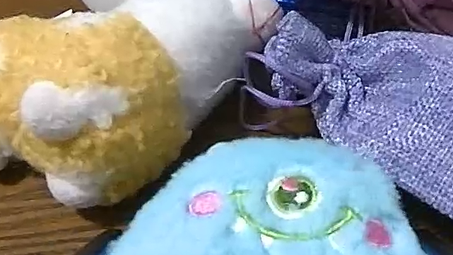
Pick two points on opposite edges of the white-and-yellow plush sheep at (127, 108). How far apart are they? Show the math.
Real size ≈ 5.9 cm
Edges: (92, 12), (154, 180)
Apparent size = √((154 − 92)² + (180 − 12)²) = 179 px
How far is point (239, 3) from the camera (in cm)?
19.3
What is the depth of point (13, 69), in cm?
15.3
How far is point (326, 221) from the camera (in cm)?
12.4
